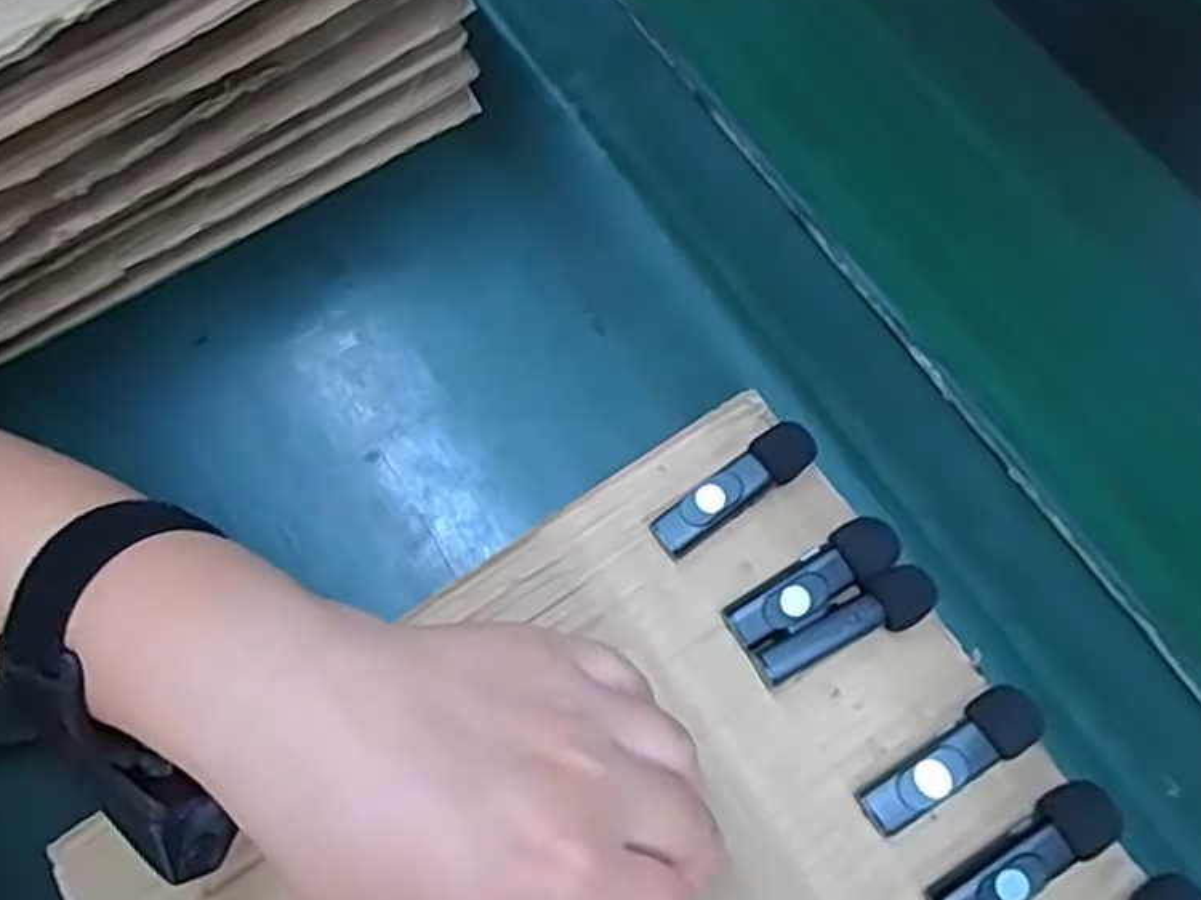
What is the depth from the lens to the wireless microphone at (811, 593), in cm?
32.2
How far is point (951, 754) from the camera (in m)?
0.292
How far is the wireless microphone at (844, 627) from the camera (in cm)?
31.7
